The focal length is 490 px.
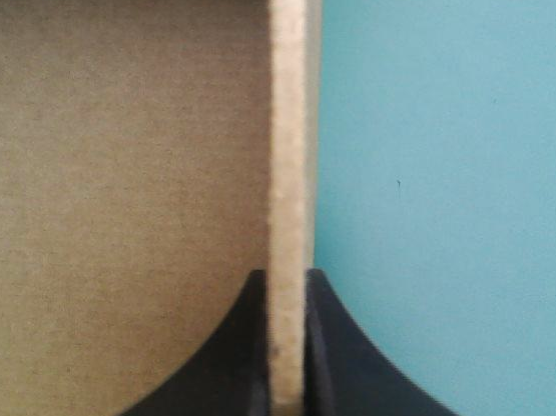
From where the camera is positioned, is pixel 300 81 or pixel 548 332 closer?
pixel 300 81

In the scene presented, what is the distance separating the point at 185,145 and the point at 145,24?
4.4 centimetres

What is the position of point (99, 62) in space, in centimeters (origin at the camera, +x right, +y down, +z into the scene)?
(-6.2, -5.0, 17.0)

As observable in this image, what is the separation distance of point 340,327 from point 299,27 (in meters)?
0.054

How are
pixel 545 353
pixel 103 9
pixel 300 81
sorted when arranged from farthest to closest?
1. pixel 545 353
2. pixel 103 9
3. pixel 300 81

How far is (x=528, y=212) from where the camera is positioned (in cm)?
31.8

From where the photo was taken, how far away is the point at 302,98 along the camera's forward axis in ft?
0.222

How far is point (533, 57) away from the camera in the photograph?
340 mm

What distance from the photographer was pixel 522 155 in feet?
1.070

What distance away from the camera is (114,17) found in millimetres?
168

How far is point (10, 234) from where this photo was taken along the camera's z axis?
0.179 m

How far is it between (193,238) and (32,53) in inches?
3.36

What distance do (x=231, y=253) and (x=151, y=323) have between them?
1.50 inches

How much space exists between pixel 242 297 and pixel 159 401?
0.036 meters

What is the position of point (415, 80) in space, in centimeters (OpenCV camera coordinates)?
(9.7, -9.1, 34.6)

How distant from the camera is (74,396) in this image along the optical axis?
185mm

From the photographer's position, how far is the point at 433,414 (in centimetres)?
6.7

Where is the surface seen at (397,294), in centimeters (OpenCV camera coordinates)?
(7.5, 5.4, 31.6)

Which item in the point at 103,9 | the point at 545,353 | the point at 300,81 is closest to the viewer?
the point at 300,81

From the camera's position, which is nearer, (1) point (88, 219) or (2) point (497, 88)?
(1) point (88, 219)

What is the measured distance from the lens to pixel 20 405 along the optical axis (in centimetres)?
18.6

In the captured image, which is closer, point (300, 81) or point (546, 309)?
point (300, 81)

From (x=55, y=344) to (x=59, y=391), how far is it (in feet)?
0.057
